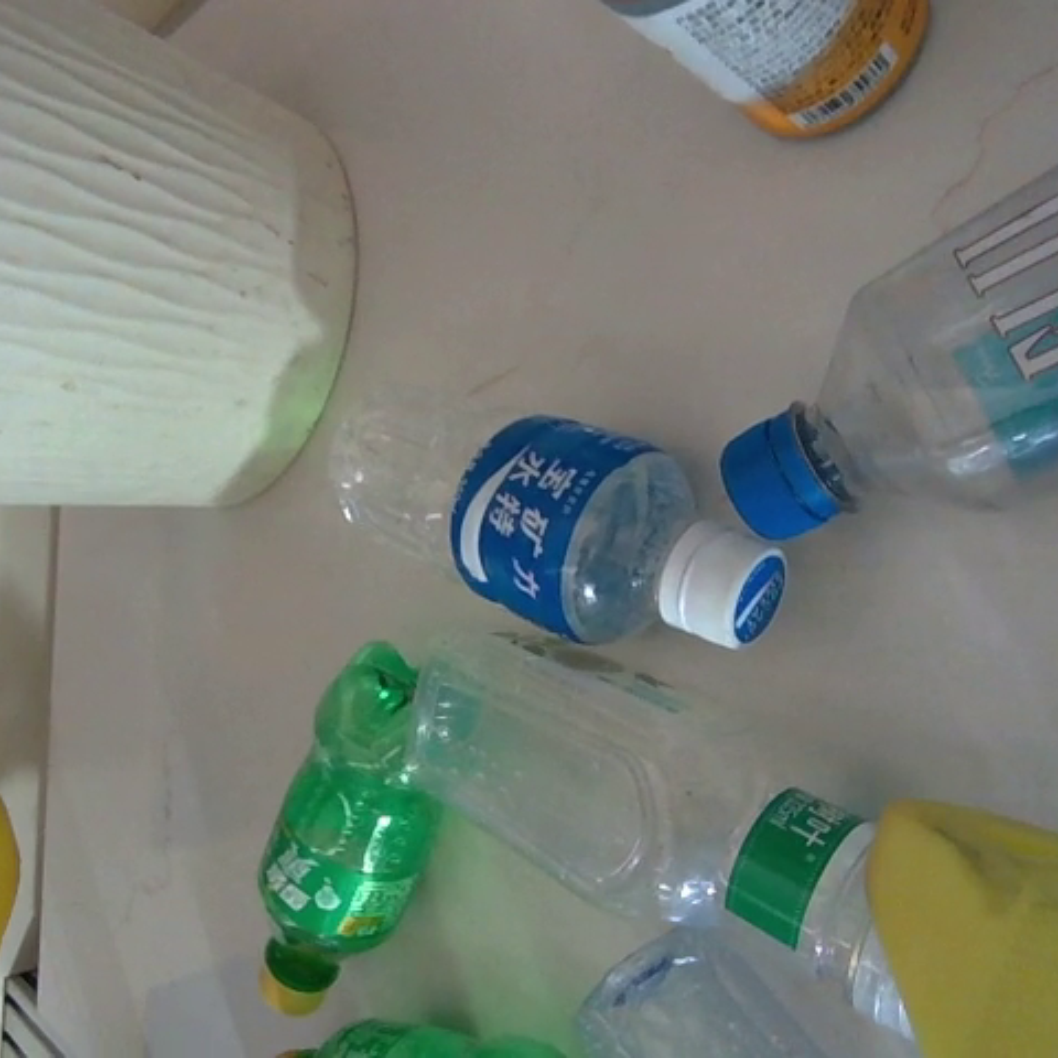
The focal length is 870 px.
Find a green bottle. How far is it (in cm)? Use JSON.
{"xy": [353, 836], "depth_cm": 31.1}
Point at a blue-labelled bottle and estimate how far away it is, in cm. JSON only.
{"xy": [979, 384], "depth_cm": 17.1}
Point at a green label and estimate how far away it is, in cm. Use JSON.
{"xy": [799, 832], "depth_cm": 20.5}
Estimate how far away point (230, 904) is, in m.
0.462
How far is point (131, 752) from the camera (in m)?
0.561
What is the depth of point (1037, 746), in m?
0.205
